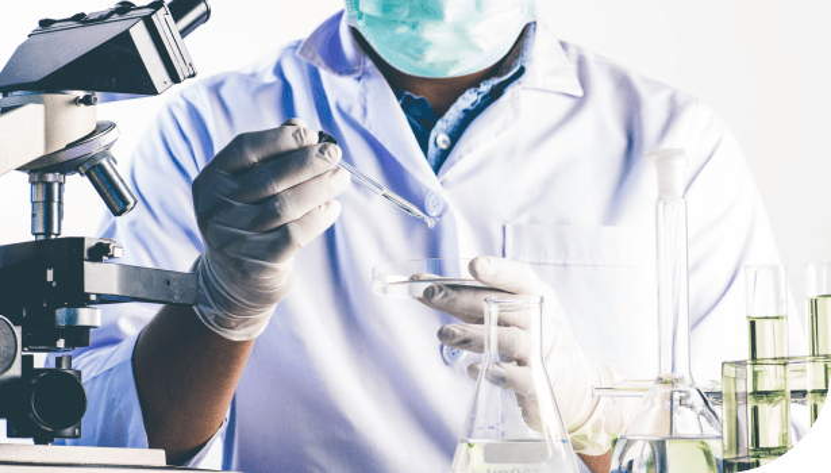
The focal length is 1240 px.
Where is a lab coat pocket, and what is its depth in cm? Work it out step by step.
Pixel: (599, 287)
Endpoints: (546, 225), (657, 357)
Size in pixels = √((657 − 546)² + (357 − 225)²) = 172 px
Physical size ≈ 17.5 cm
Distance = focal length × physical size / size in pixels = 1240 × 17.5 / 172 = 126.2 cm
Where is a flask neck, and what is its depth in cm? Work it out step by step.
Pixel: (673, 289)
Endpoints: (670, 196), (674, 381)
Size in pixels = √((674 − 670)² + (381 − 196)²) = 185 px
Physical size ≈ 11.4 cm
Distance = focal length × physical size / size in pixels = 1240 × 11.4 / 185 = 76.4 cm
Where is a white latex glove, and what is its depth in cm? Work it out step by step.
Pixel: (260, 222)
Endpoints: (216, 330), (300, 122)
Size in pixels = √((300 − 216)² + (330 − 122)²) = 224 px
Physical size ≈ 18.3 cm
Distance = focal length × physical size / size in pixels = 1240 × 18.3 / 224 = 101.3 cm
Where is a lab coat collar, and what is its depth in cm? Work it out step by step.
Pixel: (354, 60)
Endpoints: (300, 46), (576, 70)
Size in pixels = √((576 − 300)² + (70 − 46)²) = 277 px
Physical size ≈ 29.4 cm
Distance = focal length × physical size / size in pixels = 1240 × 29.4 / 277 = 131.6 cm
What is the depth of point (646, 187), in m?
1.264
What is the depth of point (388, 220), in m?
1.247
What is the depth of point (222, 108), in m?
1.308
